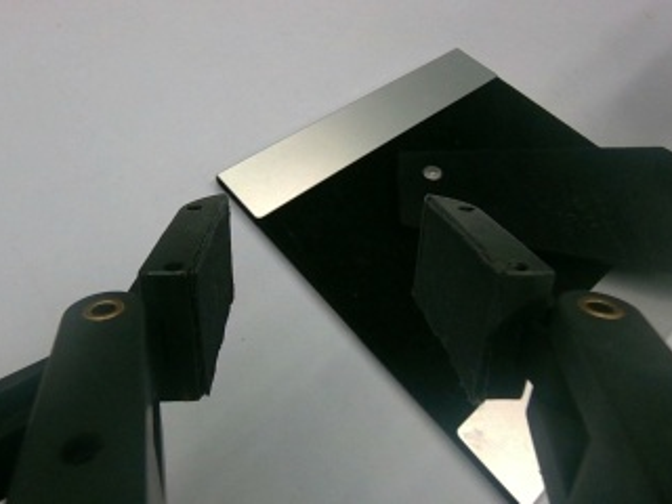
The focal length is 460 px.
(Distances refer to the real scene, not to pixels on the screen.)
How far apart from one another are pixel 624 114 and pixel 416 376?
0.202 metres

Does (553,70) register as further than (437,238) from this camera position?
Yes

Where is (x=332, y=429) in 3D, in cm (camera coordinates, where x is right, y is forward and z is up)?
(-0.1, 14.6, -5.7)

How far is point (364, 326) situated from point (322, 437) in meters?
0.041

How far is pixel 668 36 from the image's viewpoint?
1.028 feet

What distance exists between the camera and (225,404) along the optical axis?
0.472 feet

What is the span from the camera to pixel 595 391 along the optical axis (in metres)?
0.063

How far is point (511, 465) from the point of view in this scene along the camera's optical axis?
0.483ft

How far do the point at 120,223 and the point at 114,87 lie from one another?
84mm

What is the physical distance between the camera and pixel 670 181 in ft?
0.651

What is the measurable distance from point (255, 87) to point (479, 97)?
115mm

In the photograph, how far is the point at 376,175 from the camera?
0.202 m

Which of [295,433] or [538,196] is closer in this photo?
[295,433]

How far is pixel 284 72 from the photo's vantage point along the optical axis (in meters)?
0.237

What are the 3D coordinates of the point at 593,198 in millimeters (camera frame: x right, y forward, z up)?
(104, 193, 22)

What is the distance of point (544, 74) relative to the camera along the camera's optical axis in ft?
0.884
